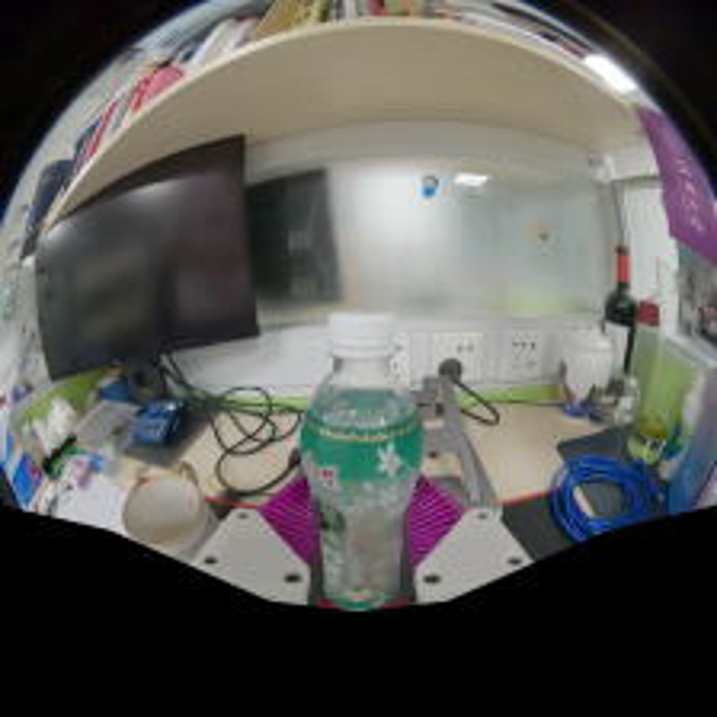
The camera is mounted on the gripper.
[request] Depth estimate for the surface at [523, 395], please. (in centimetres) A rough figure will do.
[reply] 42 cm
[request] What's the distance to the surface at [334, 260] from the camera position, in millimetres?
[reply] 414 mm
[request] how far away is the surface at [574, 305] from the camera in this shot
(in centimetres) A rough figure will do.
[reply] 38 cm
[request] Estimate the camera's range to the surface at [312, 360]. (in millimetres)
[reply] 441 mm
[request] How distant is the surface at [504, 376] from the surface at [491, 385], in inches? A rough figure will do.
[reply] 1 in
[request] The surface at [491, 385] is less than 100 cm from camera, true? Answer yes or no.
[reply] yes
